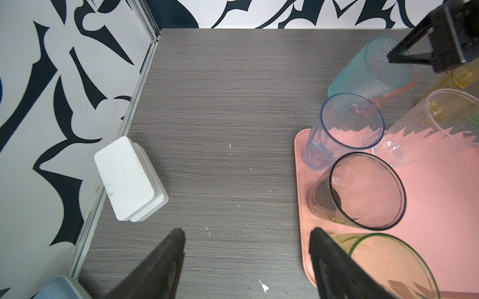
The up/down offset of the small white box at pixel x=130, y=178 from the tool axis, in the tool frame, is 9.6 centimeters down.
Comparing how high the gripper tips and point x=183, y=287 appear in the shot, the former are higher.
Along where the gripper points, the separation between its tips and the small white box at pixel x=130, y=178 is 17.8 centimeters.
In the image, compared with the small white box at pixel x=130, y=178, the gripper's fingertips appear lower.
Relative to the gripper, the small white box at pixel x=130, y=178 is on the left.
